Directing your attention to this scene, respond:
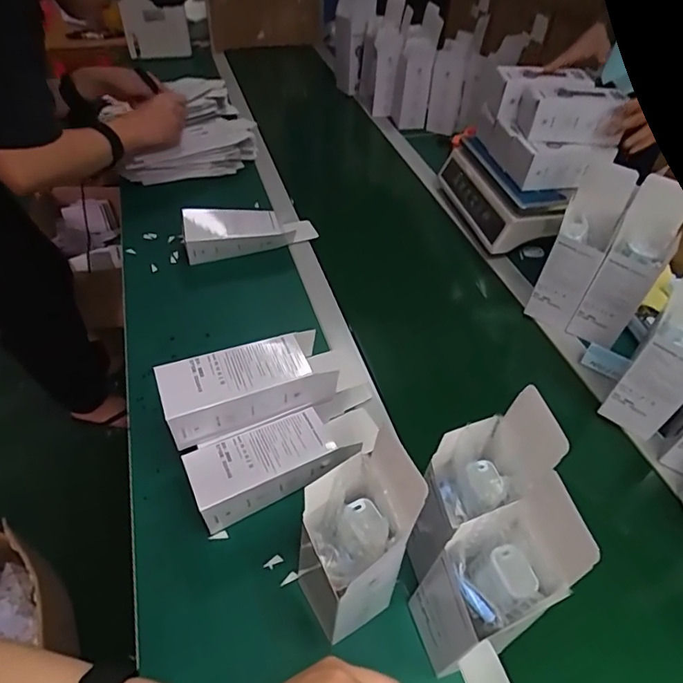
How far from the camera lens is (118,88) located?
3.450 ft

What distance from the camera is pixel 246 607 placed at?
537 millimetres

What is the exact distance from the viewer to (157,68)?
4.798 feet

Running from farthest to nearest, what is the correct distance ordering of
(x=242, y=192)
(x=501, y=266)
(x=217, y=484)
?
1. (x=242, y=192)
2. (x=501, y=266)
3. (x=217, y=484)

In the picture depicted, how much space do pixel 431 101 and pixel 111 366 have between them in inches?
48.94

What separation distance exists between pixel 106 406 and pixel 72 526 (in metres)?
0.74

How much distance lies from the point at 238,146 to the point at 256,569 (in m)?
0.86

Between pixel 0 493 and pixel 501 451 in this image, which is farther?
pixel 0 493

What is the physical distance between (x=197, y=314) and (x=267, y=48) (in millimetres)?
1243

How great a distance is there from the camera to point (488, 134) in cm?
97.1

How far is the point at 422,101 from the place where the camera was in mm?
1238

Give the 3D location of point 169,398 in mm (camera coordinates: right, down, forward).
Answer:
(-181, 60, 530)

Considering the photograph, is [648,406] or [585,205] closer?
[648,406]

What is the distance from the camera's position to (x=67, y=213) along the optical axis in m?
1.78

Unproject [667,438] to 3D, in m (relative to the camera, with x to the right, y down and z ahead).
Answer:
(0.430, 0.128, 0.667)

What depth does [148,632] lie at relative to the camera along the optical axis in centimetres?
52.6

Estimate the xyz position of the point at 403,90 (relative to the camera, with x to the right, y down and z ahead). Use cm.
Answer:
(14.9, -60.5, 121.8)

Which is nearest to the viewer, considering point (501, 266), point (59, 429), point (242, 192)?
point (501, 266)

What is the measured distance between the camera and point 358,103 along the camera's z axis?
1.43m

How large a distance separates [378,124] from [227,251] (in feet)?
2.21

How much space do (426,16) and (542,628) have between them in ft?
4.23

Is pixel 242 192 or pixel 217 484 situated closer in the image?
pixel 217 484

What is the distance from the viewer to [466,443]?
461 mm
